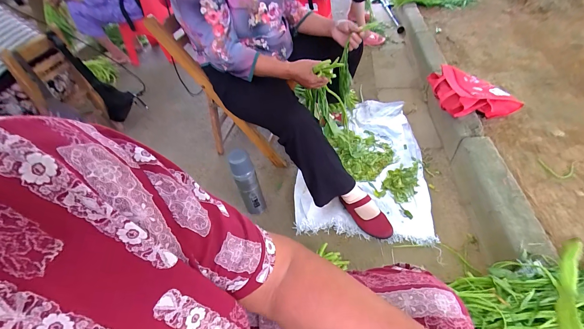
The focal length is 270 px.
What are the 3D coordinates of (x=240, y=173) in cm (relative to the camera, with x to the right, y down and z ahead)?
(-16.1, 2.9, 84.3)

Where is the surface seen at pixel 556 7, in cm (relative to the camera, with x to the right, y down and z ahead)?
(187.8, -111.3, 190.7)

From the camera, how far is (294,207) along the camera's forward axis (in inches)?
41.44

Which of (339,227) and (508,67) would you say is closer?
(339,227)

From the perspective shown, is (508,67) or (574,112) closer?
(574,112)

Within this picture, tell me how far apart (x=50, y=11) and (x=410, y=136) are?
2423 millimetres

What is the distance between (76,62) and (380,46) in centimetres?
185.7

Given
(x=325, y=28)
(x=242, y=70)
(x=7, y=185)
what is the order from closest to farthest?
(x=7, y=185)
(x=242, y=70)
(x=325, y=28)

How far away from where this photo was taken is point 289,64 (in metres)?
0.767

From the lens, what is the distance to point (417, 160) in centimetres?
112.4

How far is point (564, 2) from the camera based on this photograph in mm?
1913

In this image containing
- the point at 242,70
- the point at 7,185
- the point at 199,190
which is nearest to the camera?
the point at 7,185

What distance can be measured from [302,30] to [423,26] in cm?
118.7

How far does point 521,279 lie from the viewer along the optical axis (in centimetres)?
64.4

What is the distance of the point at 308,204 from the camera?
3.286 ft

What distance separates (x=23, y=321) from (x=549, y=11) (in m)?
2.889

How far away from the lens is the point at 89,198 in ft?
0.548

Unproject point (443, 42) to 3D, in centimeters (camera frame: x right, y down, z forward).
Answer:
(92.7, -74.3, 164.3)

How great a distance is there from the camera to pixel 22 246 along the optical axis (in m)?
0.149

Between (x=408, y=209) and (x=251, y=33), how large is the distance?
0.794m

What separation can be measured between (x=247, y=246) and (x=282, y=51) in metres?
0.790

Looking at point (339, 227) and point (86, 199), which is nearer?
point (86, 199)

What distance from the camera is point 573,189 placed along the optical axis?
84.6cm
